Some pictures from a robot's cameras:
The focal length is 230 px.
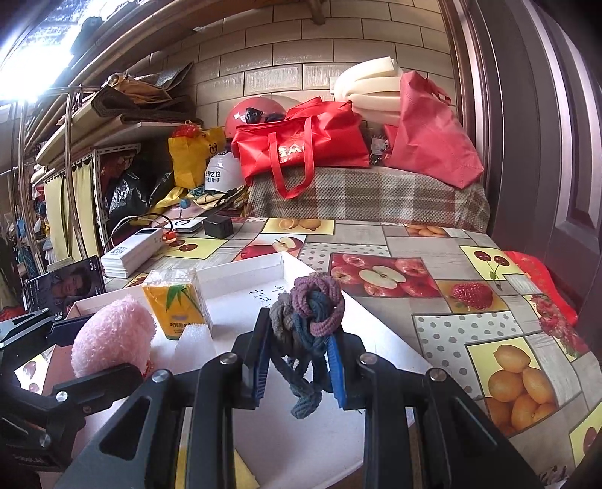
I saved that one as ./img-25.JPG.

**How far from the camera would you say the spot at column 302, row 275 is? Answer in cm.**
27.2 cm

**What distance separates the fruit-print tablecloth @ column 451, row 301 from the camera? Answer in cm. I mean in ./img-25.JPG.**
25.3 cm

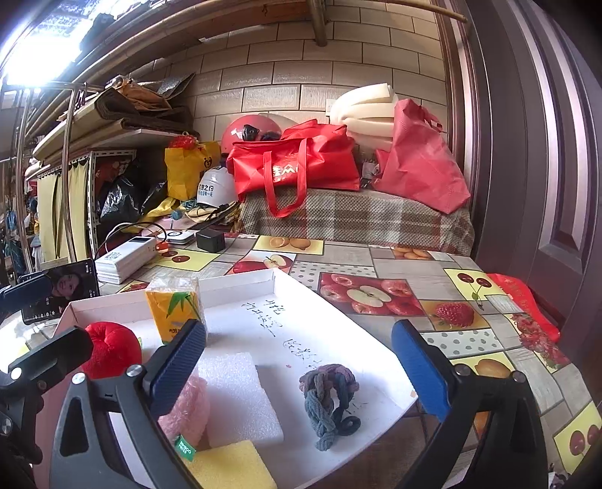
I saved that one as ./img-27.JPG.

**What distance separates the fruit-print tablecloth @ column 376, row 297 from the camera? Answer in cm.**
34.0 cm

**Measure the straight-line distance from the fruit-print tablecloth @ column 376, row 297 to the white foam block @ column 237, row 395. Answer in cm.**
25.8 cm

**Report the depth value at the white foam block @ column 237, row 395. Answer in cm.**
14.6 cm

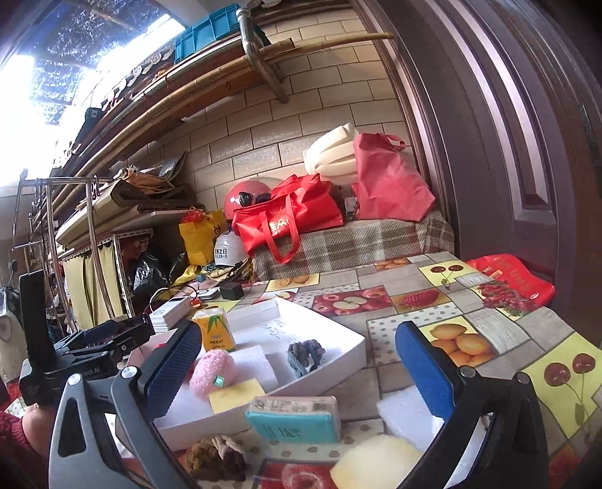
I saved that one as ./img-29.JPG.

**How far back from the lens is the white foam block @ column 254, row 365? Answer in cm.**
26.6 cm

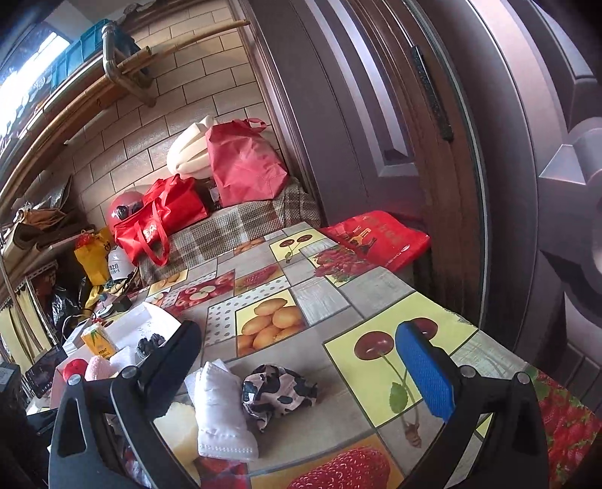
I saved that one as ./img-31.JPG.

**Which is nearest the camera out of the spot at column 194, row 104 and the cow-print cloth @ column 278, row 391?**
the cow-print cloth @ column 278, row 391

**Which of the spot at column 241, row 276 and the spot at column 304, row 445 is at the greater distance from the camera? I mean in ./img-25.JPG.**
the spot at column 241, row 276

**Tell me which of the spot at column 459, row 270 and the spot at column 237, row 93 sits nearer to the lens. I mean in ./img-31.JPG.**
the spot at column 459, row 270

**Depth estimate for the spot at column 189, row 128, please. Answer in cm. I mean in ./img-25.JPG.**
71.9 cm

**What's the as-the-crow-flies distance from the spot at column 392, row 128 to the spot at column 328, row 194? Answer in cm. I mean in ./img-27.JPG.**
30.8 cm

